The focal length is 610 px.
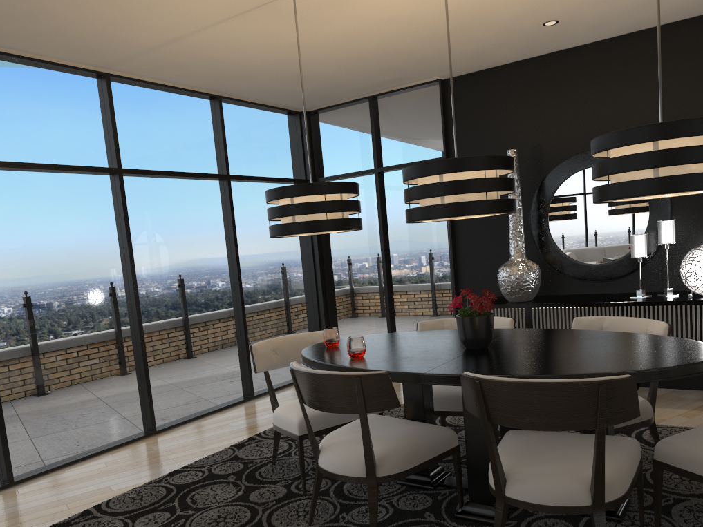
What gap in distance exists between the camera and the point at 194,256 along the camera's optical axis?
5200mm

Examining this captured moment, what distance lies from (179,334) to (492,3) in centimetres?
334

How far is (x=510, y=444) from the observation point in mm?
2527

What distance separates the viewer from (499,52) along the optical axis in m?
5.00

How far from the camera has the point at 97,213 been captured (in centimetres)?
449

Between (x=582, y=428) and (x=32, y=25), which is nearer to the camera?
(x=582, y=428)

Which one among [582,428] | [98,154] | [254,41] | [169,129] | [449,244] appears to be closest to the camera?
[582,428]

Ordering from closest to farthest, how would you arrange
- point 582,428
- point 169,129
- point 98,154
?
point 582,428, point 98,154, point 169,129

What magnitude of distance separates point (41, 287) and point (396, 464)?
2.82 metres

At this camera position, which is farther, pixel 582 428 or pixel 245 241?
pixel 245 241

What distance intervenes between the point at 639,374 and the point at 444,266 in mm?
3513

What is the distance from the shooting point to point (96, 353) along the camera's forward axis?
4.39 m

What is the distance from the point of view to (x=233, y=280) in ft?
18.2

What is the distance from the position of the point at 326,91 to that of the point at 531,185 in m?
2.02

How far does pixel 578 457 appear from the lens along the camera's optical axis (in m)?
2.31

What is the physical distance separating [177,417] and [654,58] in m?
4.62

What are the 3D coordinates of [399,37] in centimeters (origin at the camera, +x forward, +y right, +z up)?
(442, 33, 156)

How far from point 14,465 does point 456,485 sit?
284 cm

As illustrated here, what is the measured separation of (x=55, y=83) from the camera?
4.32m

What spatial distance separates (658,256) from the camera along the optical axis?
4741 millimetres

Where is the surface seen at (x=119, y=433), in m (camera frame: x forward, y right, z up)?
(4.49, -1.74, -1.27)

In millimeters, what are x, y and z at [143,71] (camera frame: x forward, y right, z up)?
(4651, -1532, 1405)
